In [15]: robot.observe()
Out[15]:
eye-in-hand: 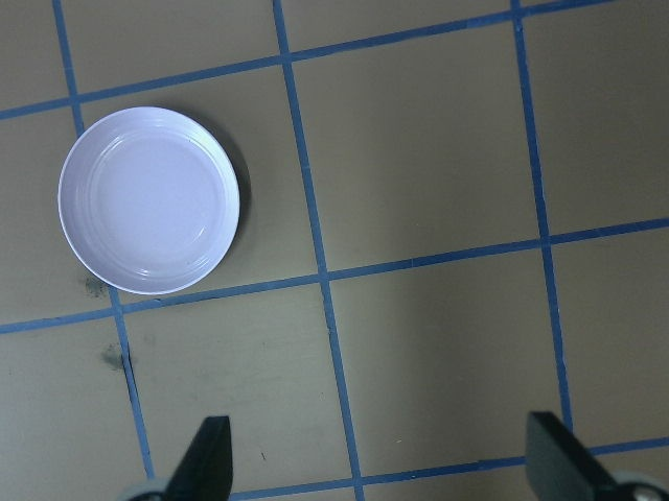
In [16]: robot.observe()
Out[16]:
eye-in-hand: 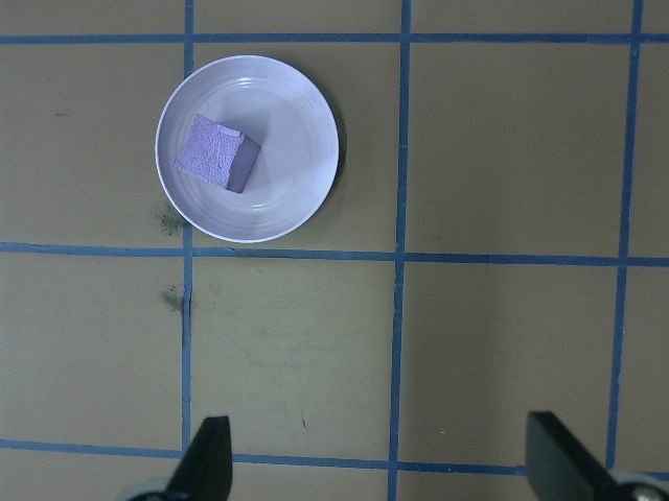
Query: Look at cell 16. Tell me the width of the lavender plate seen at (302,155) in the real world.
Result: Close to 198 millimeters.
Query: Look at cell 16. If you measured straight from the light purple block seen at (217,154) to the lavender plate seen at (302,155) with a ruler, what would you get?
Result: About 97 millimeters, straight-line.
